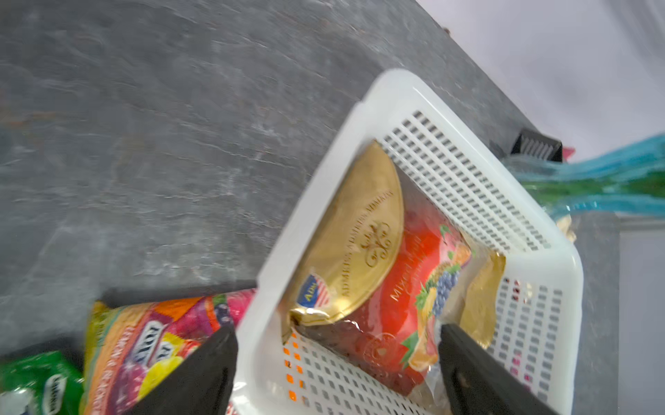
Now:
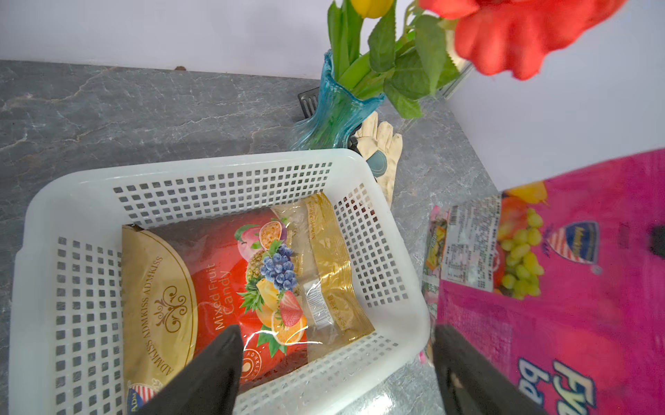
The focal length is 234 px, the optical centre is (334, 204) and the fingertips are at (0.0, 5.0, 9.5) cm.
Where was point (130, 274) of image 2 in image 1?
[362, 181]
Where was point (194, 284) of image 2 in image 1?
[401, 241]
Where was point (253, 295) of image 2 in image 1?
[423, 295]
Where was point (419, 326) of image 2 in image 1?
out of view
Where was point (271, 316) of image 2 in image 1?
[422, 328]
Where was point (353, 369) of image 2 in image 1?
out of view
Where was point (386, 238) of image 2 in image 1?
[556, 352]
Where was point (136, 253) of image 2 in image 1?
[376, 170]
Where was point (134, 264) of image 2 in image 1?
[368, 179]
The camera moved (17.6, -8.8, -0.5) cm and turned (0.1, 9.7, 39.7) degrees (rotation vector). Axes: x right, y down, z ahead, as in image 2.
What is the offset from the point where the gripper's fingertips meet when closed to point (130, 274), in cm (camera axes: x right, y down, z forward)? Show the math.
In image 1: (362, 181)
Lens distortion: small
Without the rotation = (362, 181) rotated by (-0.1, -9.7, -39.7) degrees = (304, 182)
Shift in x = 304 − 130 = 174 px
Pixels from centre = 304 − 334 = -30 px
Depth = (focal length × move right − pixels from centre × move ahead) / shift = (234 × 17.6 − (-30) × (-0.5)) / 174 = (4118.4 − 15) / 174 = 4103.4 / 174 = 23.6 cm
Right of the camera ≈ -20.7 cm
Down from the camera ≈ 6.6 cm
Offset = (right, down, depth) − fingertips = (-20.7, 6.6, 23.6) − (0.0, 5.0, 9.5) = (-20.7, 1.6, 14.1) cm
Would the fingertips close on that exact spot? no
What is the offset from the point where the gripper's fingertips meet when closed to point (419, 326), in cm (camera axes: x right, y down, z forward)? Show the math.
In image 1: out of view, so can't triangulate
Estimated depth ≈ 28.3 cm
Right of the camera ≈ 10.3 cm
Down from the camera ≈ 13.9 cm
Offset = (right, down, depth) − fingertips = (10.3, 13.9, 28.3) − (0.0, 5.0, 9.5) = (10.3, 8.9, 18.8) cm
Would the fingertips close on that exact spot? no
